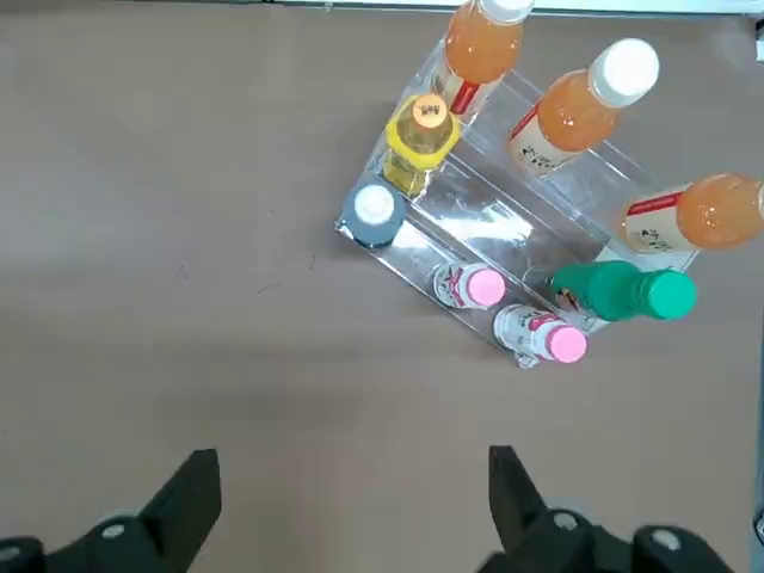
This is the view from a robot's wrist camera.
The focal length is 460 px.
### What is the camera-relative position of the green bottle, in cm, with the axes x right, y up, z backward?
(23.0, -0.3, -45.9)

### in camera coordinates (x right, y up, z backward), what is the position of the drink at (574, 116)? use cm.
(14.8, 13.3, -35.6)

